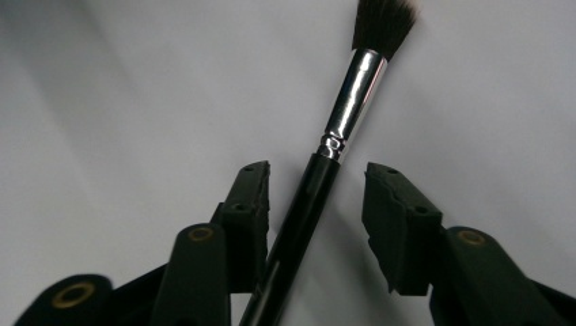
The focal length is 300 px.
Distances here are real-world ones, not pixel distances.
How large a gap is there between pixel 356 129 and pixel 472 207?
0.171 feet

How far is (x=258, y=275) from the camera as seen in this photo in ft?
0.248

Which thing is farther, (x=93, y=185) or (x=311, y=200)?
(x=93, y=185)

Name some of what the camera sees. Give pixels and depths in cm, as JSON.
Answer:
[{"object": "brush", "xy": [319, 178], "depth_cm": 10.7}]

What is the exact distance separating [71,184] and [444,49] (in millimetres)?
172

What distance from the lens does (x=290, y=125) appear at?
0.125 m

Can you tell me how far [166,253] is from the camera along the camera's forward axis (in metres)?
0.120

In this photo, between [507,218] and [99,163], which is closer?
[507,218]

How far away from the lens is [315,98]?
0.413 ft

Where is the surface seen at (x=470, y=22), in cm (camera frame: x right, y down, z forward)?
(7.8, -6.0, 12.5)

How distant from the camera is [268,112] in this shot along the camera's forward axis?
0.127 meters

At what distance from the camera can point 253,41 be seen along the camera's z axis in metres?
0.135

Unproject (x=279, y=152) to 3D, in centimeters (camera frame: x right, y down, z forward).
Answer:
(-0.3, -0.4, 12.3)

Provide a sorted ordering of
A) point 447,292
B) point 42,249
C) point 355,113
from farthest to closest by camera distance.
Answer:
point 42,249, point 355,113, point 447,292

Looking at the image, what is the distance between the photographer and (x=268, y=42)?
0.438ft

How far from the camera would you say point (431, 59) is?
12.4 centimetres

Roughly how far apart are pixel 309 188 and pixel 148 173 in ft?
0.233

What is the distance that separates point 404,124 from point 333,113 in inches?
1.39
